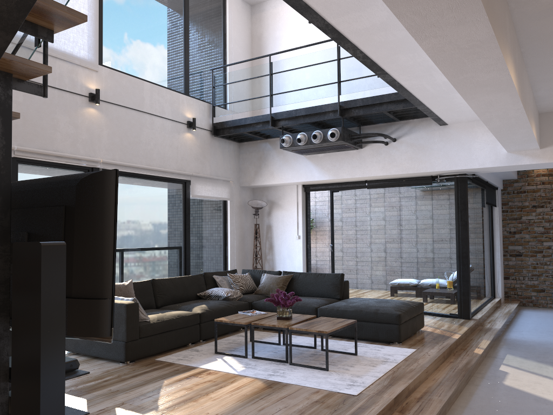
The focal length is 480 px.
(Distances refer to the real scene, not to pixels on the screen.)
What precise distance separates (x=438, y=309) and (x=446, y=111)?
2.99 meters

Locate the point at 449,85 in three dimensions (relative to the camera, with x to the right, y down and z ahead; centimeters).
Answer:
(170, -127, 470)

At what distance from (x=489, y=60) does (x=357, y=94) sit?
4852mm

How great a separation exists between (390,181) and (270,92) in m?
2.25

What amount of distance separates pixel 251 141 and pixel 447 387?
520 centimetres

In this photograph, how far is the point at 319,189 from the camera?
7921 mm

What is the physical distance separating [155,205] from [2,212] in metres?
4.42

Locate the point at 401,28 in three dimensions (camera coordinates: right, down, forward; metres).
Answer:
(0.88, -1.32, 3.39)

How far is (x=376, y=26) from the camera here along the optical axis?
3348 mm

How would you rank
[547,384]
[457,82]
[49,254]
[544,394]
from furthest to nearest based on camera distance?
[547,384] > [544,394] > [457,82] > [49,254]

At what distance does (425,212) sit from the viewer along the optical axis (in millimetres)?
7260

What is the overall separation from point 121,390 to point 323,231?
26.2 feet

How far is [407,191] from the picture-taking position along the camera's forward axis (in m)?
7.49

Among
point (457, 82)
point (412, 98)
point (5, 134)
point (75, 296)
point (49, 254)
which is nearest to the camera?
point (49, 254)

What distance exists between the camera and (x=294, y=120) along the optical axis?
6.90 m

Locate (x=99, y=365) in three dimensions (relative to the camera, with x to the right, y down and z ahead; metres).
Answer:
(-1.68, 1.43, 4.53)

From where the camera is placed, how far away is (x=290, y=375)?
13.5 feet

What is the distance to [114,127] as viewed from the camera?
19.6ft

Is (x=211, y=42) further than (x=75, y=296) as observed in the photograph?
Yes

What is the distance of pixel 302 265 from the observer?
7975 mm

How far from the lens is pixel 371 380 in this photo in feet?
13.0

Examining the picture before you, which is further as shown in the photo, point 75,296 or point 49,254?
point 75,296

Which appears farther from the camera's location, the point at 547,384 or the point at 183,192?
the point at 183,192
